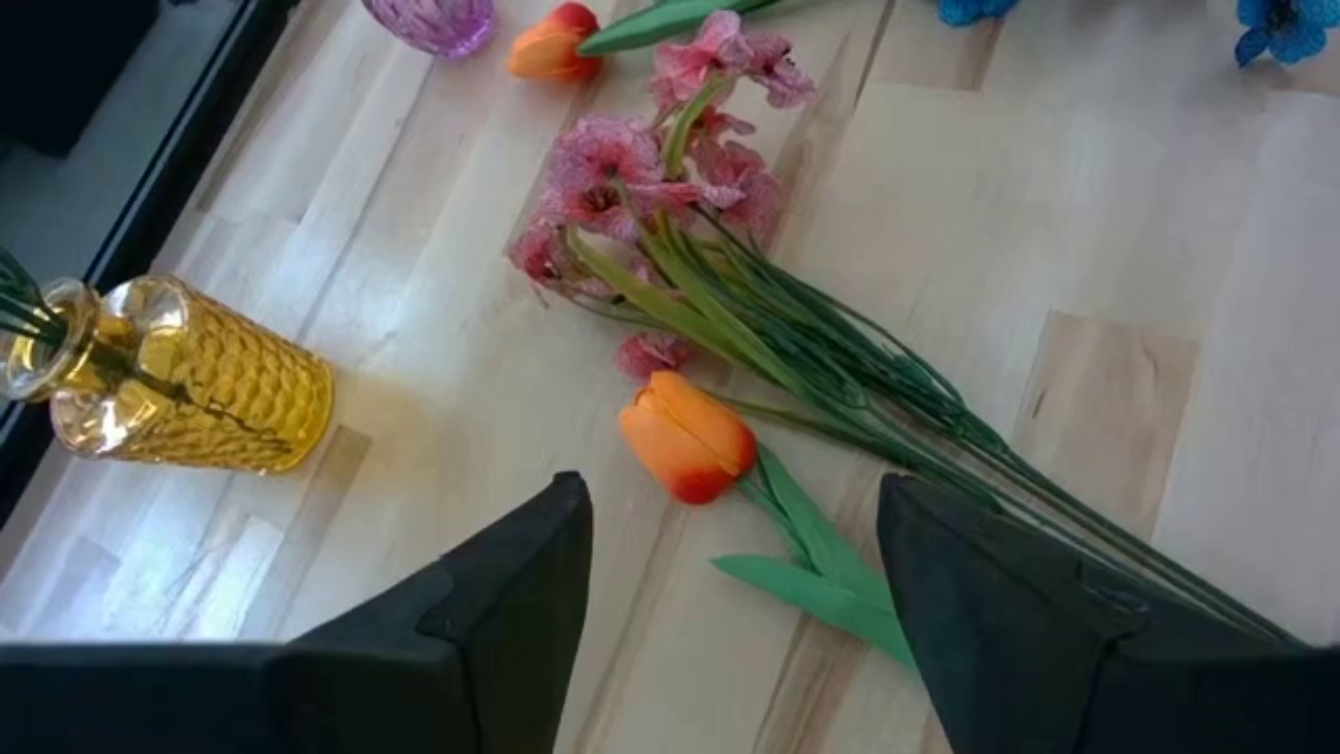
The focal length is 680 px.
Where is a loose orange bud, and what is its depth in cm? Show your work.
Location: (685, 436)
Opposite edges: (639, 390), (732, 483)
Apparent span = sqrt((732 - 639)^2 + (483 - 390)^2) = 132 px
Actual span: about 4.3 cm
Depth = focal length * actual span / apparent span = 680 * 4.3 / 132 = 22.2 cm
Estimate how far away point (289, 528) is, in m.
0.298
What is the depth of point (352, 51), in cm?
38.5
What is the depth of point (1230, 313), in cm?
20.6
